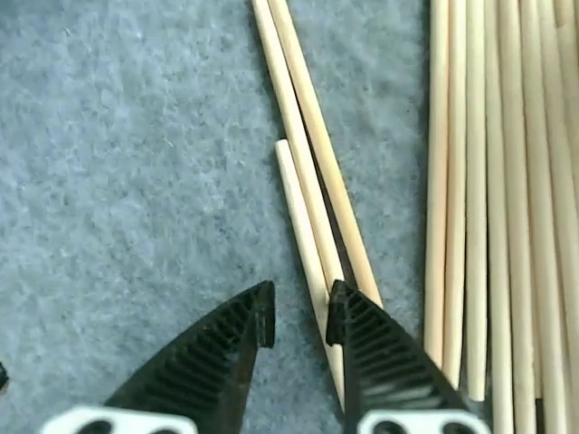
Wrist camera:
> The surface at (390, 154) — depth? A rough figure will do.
14 centimetres.
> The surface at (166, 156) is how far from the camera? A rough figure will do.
14 centimetres.
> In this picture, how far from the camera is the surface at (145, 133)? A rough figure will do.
14 centimetres.
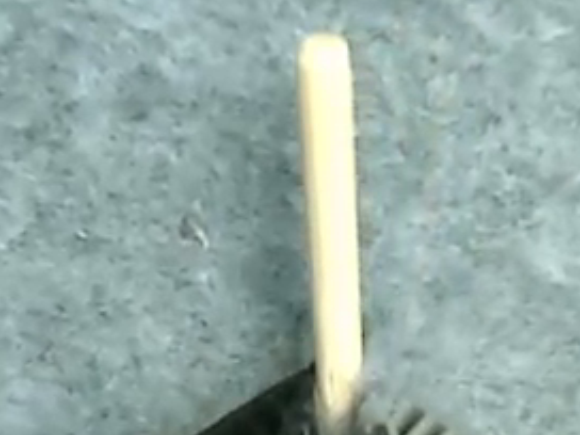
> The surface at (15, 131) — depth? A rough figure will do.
12 centimetres.
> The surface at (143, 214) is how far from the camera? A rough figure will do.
12 centimetres.
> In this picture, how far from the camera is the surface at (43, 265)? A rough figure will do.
13 centimetres.
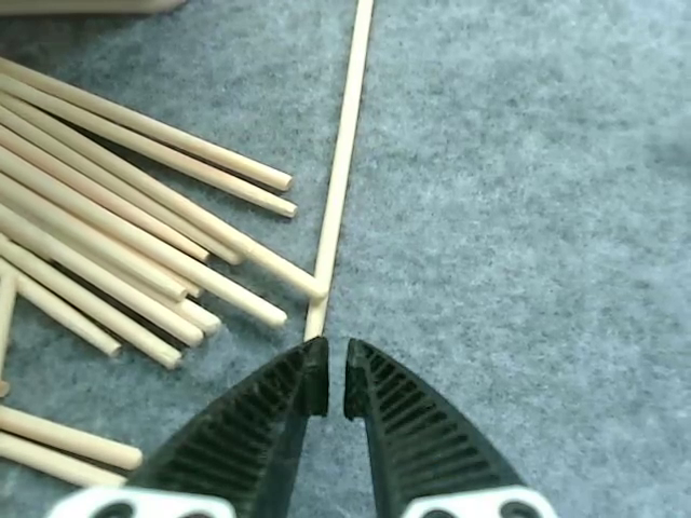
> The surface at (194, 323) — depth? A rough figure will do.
15 centimetres.
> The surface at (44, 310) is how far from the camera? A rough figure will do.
15 centimetres.
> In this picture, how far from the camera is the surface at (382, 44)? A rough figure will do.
18 centimetres.
